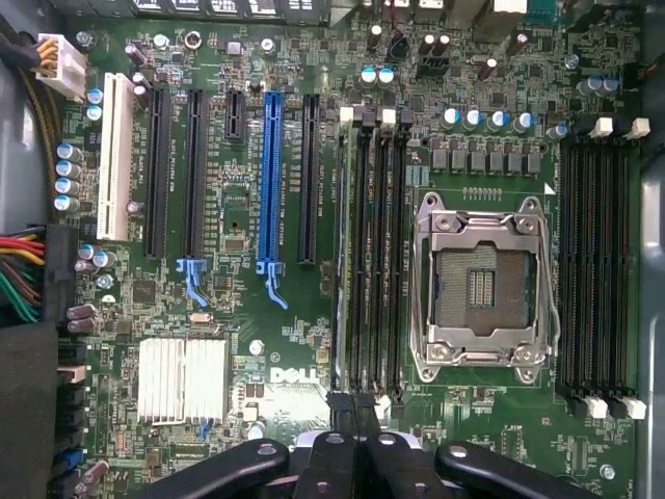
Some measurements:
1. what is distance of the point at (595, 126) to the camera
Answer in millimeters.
215mm
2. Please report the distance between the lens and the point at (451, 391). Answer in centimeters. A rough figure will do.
22cm
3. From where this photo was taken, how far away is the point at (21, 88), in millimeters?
201mm
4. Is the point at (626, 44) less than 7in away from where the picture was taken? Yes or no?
no
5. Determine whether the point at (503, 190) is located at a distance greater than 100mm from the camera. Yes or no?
yes
